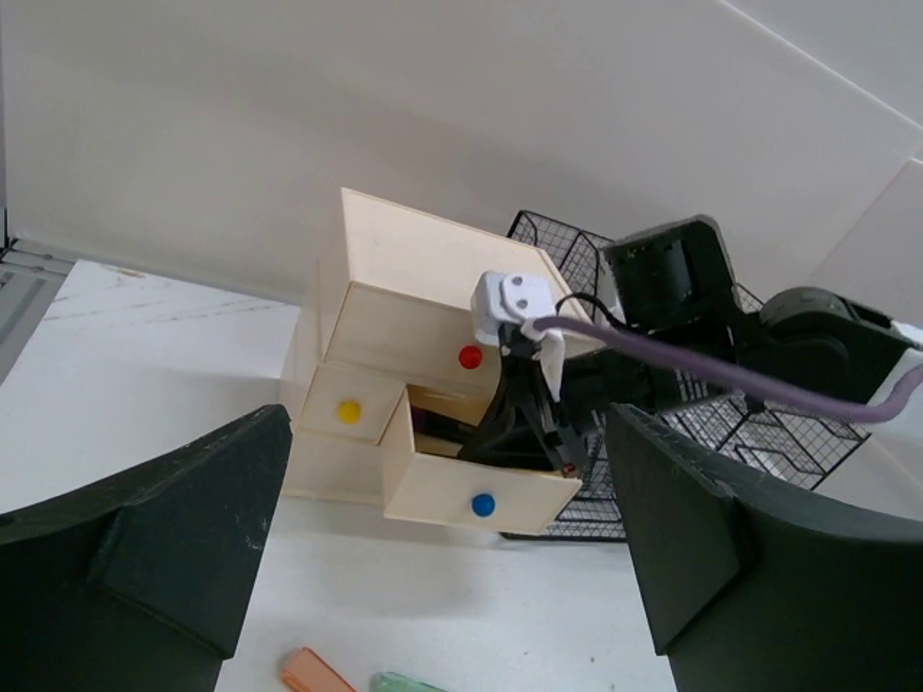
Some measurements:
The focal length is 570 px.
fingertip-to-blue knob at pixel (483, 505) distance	0.329 meters
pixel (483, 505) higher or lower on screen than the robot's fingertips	lower
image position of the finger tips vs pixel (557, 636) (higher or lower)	higher
